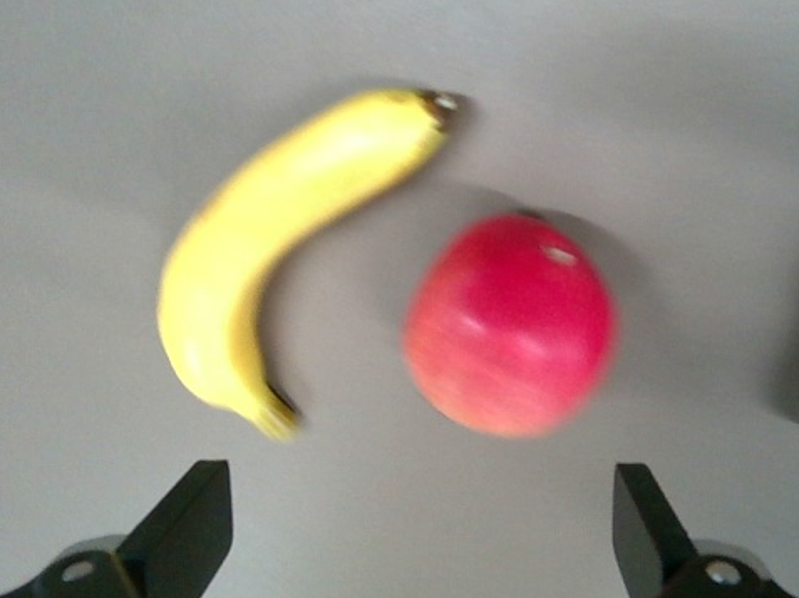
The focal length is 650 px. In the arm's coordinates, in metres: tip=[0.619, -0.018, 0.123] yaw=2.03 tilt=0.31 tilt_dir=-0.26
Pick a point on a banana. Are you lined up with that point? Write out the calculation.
Banana: pixel (377, 136)
Going straight down, the gripper lands at: (466, 384)
Error right in the image ≈ -0.039 m
Error up in the image ≈ 0.077 m
Image right, in the arm's axes = (cos(yaw), sin(yaw)) = (cos(2.03), sin(2.03)) = (-0.443, 0.896)
Image up, in the arm's axes = (-sin(yaw), cos(yaw)) = (-0.896, -0.443)
Move = error right * image right + error up * image up = -0.039 * (-0.443, 0.896) + 0.077 * (-0.896, -0.443) = (-0.052, -0.069) m
Goal = tip + move = (0.619, -0.018) + (-0.052, -0.069) = (0.567, -0.087) m
Length of the move = sqrt((-0.052)^2 + (-0.069)^2) = 0.086 m
Lined up (within 0.02 m)? 0.086 >= 0.02, so no
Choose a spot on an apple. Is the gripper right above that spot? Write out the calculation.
Apple: pixel (511, 324)
Going straight down, the gripper lands at: (466, 384)
Error right in the image ≈ 0.015 m
Error up in the image ≈ 0.023 m
Image right, in the arm's axes = (cos(yaw), sin(yaw)) = (cos(2.03), sin(2.03)) = (-0.443, 0.896)
Image up, in the arm's axes = (-sin(yaw), cos(yaw)) = (-0.896, -0.443)
Move = error right * image right + error up * image up = 0.015 * (-0.443, 0.896) + 0.023 * (-0.896, -0.443) = (-0.027, 0.003) m
Goal = tip + move = (0.619, -0.018) + (-0.027, 0.003) = (0.592, -0.015) m
Length of the move = sqrt((-0.027)^2 + 0.003^2) = 0.027 m
Lined up (within 0.02 m)? 0.027 >= 0.02, so no
